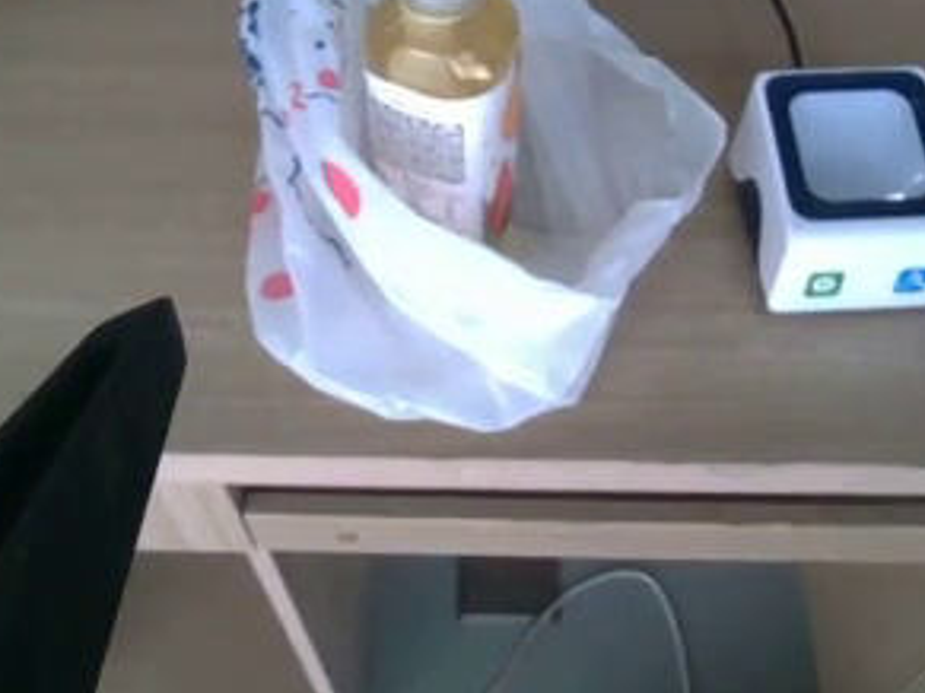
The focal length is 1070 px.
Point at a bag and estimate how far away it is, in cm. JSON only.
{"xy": [440, 325], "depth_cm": 40.5}
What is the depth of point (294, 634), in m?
0.71
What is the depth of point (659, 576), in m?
1.08
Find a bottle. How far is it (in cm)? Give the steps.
Location: (440, 23)
Opposite edges: (367, 76), (516, 76)
Apparent size = 516 - 367 = 149 px
Actual size ~ 5.6 cm
Depth = focal length * actual size / apparent size = 1070 * 5.6 / 149 = 40.2 cm
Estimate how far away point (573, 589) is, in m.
1.08
